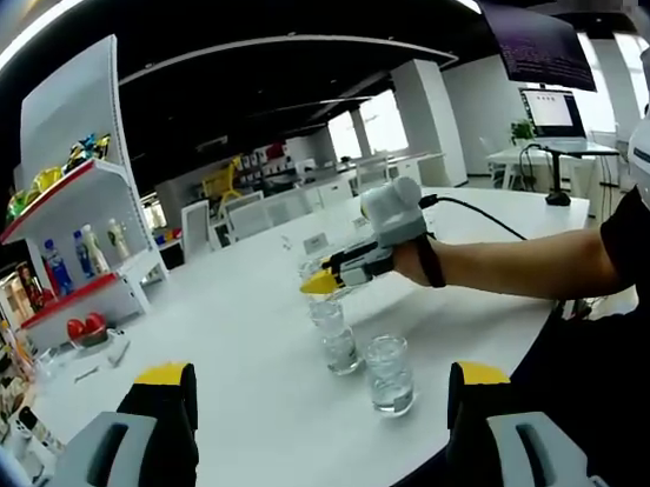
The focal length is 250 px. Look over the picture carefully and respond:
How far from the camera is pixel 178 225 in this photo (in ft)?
17.988

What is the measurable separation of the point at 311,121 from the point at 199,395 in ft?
20.846

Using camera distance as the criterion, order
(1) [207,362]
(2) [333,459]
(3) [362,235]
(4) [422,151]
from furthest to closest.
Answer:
(4) [422,151] > (3) [362,235] > (1) [207,362] > (2) [333,459]

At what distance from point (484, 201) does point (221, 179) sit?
2608mm

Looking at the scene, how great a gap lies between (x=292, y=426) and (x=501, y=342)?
269 millimetres

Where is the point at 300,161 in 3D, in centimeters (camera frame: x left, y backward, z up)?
(57.2, -572.3, 195.5)

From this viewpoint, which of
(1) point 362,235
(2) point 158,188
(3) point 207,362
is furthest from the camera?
(2) point 158,188

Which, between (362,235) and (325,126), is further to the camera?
(325,126)

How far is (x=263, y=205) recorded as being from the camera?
1.319m

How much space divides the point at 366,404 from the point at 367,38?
3.899m

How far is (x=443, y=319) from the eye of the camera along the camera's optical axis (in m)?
0.321

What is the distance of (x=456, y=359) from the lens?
0.246m

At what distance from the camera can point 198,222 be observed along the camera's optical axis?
1.550 metres

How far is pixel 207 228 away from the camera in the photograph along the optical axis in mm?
1722

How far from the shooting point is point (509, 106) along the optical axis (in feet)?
10.509

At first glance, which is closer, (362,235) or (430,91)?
(362,235)

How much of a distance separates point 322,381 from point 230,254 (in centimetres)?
86.5

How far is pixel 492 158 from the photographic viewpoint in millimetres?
1957

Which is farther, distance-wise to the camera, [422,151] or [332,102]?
[332,102]

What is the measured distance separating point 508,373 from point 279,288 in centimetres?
50.0

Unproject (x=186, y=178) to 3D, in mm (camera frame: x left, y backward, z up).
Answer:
(3465, -5424, 1651)

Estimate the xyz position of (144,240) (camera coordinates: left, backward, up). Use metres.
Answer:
(0.769, -0.860, 0.015)

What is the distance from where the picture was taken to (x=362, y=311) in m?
0.407
